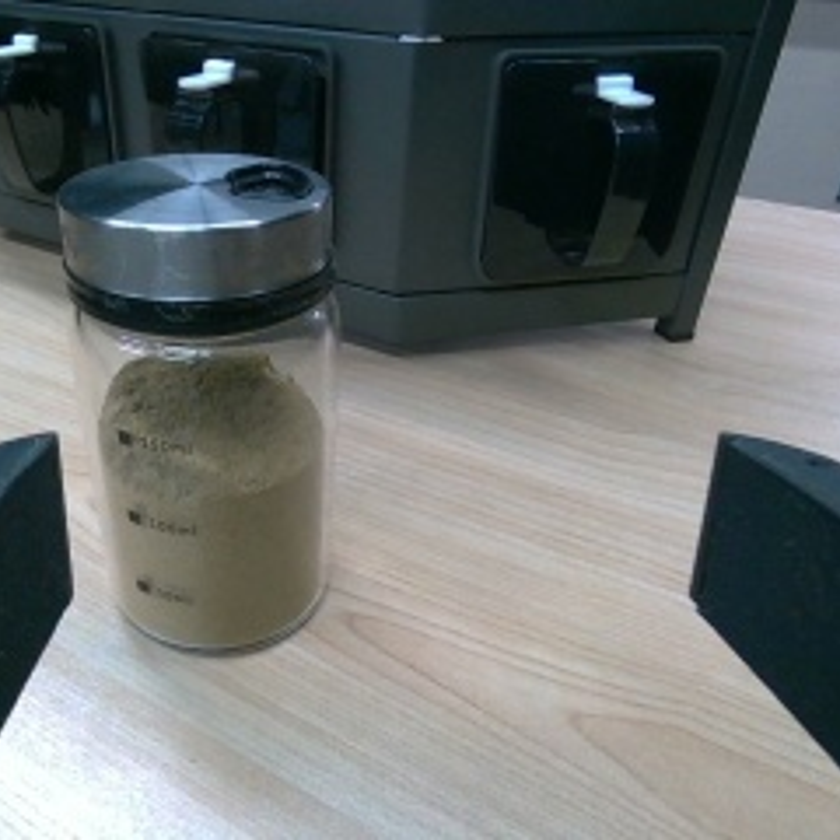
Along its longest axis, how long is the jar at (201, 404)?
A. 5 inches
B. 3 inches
A. 5 inches
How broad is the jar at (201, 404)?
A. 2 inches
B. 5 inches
A. 2 inches
